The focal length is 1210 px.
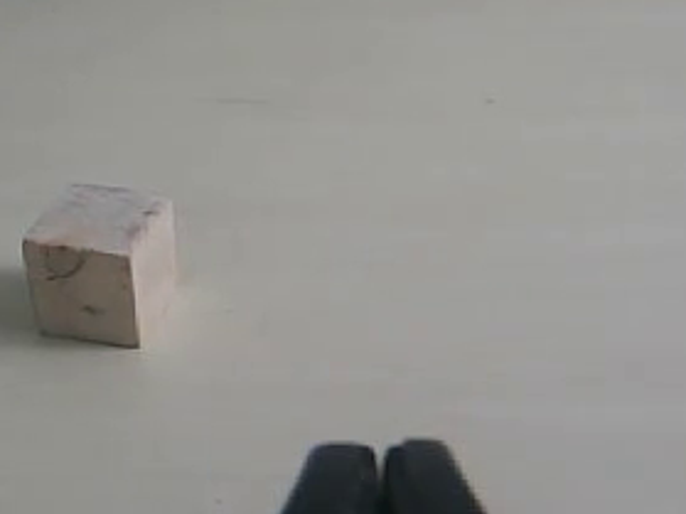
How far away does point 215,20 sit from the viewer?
0.630 meters

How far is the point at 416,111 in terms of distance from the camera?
0.551m

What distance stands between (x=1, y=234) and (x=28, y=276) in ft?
0.232

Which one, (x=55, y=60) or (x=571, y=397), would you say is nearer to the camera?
(x=571, y=397)

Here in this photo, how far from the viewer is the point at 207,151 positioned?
0.526 m

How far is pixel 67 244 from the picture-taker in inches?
15.80

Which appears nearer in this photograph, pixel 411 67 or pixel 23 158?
pixel 23 158

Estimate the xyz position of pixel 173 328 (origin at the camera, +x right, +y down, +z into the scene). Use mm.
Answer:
(-59, 25, 427)

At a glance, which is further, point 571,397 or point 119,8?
point 119,8

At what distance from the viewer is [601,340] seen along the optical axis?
417mm

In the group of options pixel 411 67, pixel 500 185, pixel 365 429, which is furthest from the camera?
pixel 411 67

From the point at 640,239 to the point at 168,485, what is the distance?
8.17 inches

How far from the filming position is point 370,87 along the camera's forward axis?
0.571 m

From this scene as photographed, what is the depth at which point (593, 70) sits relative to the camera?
0.581 m

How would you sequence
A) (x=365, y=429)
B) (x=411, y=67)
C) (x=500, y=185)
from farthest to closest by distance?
(x=411, y=67)
(x=500, y=185)
(x=365, y=429)

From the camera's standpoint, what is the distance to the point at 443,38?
0.611 meters

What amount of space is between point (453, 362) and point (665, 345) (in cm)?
7.3

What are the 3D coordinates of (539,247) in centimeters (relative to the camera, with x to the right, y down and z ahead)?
(7.5, -0.4, 46.2)

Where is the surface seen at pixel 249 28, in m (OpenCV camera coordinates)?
(-0.048, -0.119, 0.625)

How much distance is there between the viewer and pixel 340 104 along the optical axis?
0.556 meters

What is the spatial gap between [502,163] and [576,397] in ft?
0.480

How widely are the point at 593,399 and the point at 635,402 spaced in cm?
1.3

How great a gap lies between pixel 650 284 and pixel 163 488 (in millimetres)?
192
